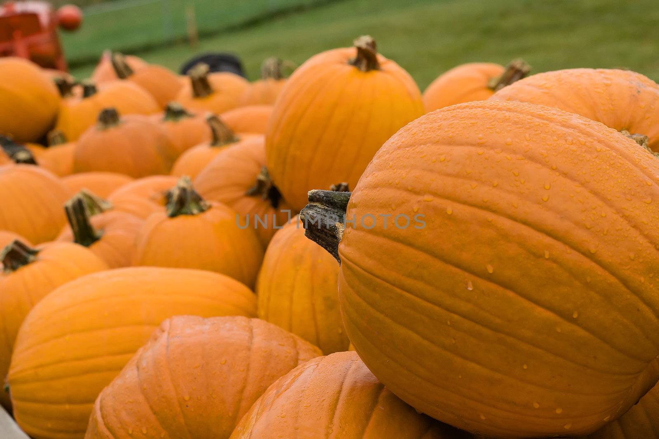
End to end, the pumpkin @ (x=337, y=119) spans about 0.25 m.
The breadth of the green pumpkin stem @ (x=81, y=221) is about 0.04 m.
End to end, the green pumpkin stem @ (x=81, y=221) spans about 0.08 m.
